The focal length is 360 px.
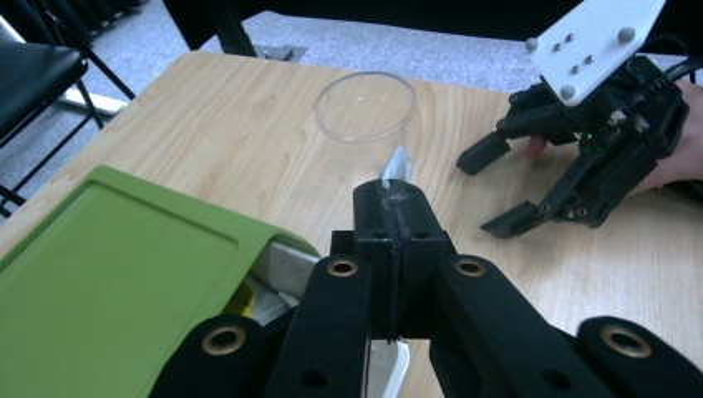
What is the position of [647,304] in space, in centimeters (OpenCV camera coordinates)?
(19.2, 6.8, 23.2)

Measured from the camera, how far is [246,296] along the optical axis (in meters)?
0.201

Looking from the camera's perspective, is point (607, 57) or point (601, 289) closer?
point (607, 57)

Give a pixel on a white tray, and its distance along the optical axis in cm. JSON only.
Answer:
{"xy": [286, 264], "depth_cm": 17.2}

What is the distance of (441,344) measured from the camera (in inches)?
3.09

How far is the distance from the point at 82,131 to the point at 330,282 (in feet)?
5.927

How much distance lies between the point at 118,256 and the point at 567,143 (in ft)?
1.025

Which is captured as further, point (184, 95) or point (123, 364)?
point (184, 95)

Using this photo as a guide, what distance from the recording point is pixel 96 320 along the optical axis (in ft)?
0.477

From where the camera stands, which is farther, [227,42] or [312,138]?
[227,42]

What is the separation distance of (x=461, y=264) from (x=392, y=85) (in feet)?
0.692

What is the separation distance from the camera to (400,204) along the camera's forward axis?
0.318 ft

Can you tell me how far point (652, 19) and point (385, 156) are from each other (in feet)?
0.514

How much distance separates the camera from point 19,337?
0.148 metres

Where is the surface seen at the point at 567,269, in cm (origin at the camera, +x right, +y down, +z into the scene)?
(15.3, 5.0, 25.3)

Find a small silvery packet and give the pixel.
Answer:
(398, 166)

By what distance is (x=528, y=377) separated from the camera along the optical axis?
0.048 m

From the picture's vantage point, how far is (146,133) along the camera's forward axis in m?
0.418

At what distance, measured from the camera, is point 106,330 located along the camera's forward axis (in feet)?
0.466
